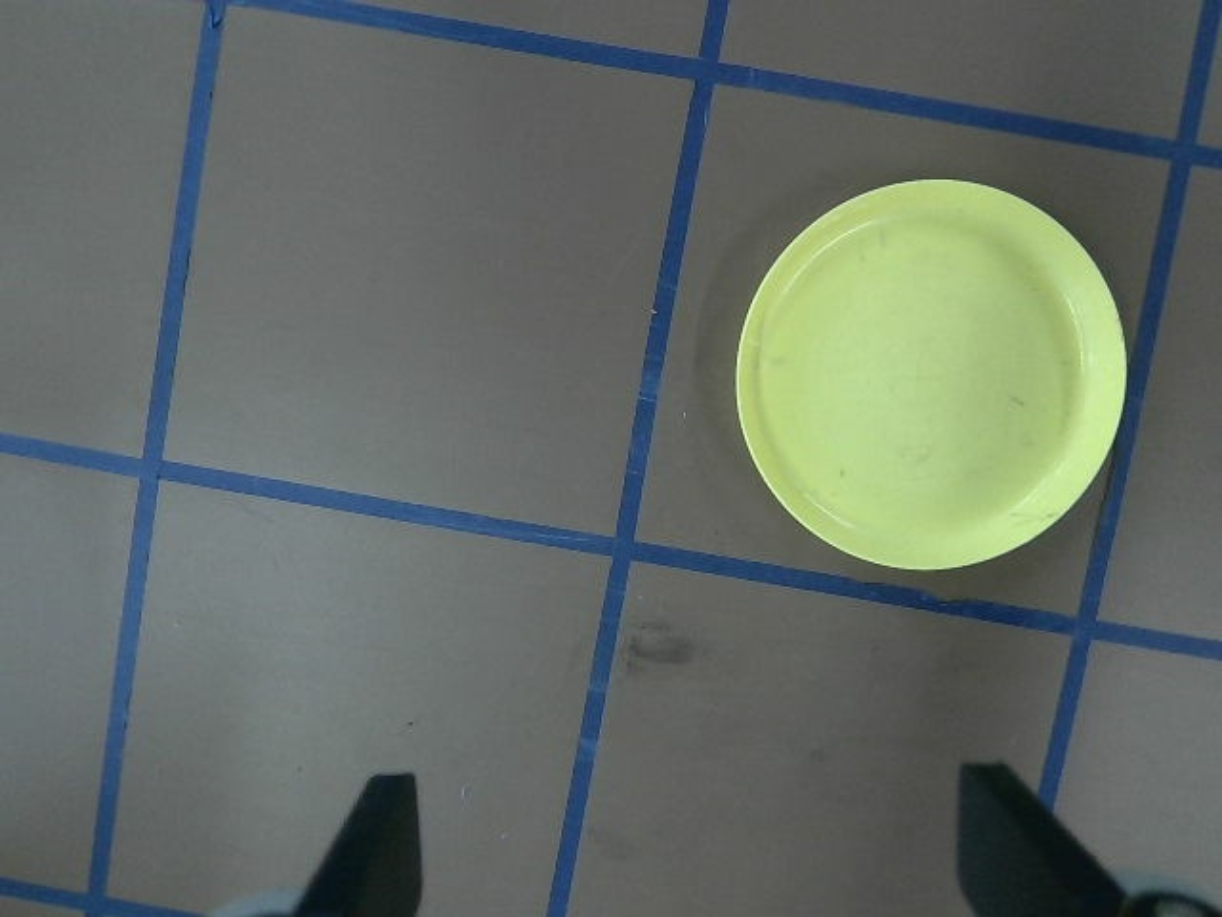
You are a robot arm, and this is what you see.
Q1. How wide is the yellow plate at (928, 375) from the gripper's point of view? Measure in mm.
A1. 184 millimeters

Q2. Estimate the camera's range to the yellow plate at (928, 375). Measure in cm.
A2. 43.1 centimeters

